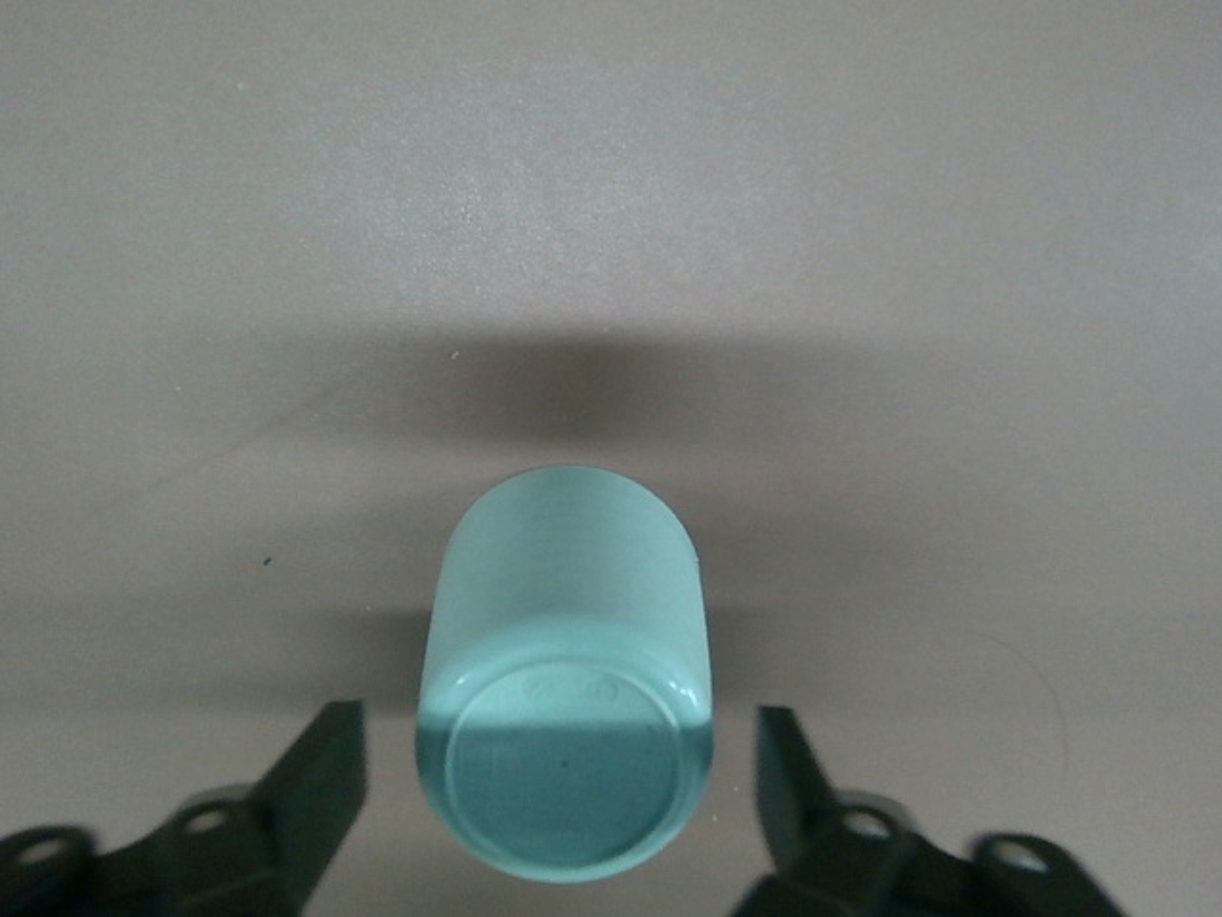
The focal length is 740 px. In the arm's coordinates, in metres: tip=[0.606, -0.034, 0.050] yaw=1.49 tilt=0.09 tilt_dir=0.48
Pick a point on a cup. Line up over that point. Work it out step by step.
Cup: at (569, 633)
Going straight down, the gripper lands at: (567, 730)
Offset right in the image ≈ 0.001 m
Offset up in the image ≈ 0.034 m
Image right, in the arm's axes = (cos(yaw), sin(yaw)) = (cos(1.49), sin(1.49)) = (0.081, 0.997)
Image up, in the arm's axes = (-sin(yaw), cos(yaw)) = (-0.997, 0.081)
Move = offset right × image right + offset up × image up = 0.001 × (0.081, 0.997) + 0.034 × (-0.997, 0.081) = (-0.034, 0.004) m
New position = tip + move = (0.606, -0.034) + (-0.034, 0.004) = (0.572, -0.030) m
Length of the move = √((-0.034)² + 0.004²) = 0.034 m
Lined up before moving (within 0.02 m)? 0.034 ≥ 0.02, so no
